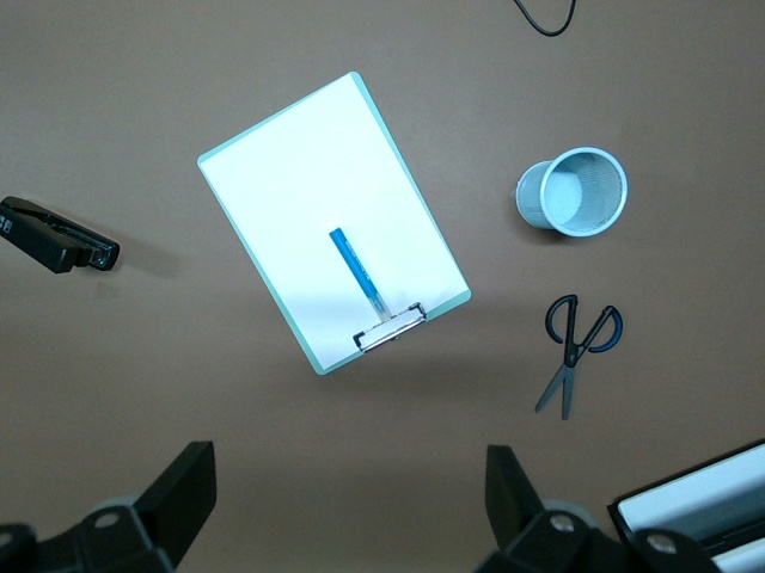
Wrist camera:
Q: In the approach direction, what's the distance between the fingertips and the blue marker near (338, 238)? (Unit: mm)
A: Something like 409 mm.
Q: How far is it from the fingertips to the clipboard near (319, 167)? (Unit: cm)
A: It's 45.0 cm.
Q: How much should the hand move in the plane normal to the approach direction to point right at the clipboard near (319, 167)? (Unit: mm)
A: Go 64 mm left and 159 mm up.
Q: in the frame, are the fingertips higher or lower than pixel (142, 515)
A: The fingertips are higher in the frame.
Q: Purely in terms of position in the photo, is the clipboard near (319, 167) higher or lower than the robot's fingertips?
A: The clipboard near (319, 167) is higher in the photo.
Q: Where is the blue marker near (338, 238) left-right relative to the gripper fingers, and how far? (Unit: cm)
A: It comes to 4.2 cm left.
